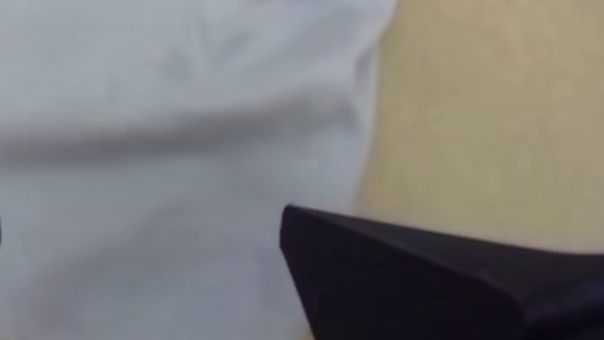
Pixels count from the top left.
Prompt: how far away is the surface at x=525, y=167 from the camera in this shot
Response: 25.5 centimetres

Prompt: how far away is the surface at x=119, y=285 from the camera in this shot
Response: 17.7 centimetres

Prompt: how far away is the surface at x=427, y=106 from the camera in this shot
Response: 23.6 centimetres

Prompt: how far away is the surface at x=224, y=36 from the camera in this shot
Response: 20.4 centimetres

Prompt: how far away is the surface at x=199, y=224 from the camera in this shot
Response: 19.0 centimetres

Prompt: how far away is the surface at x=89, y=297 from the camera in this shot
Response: 17.2 centimetres

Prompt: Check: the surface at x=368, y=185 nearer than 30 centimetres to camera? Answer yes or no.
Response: yes

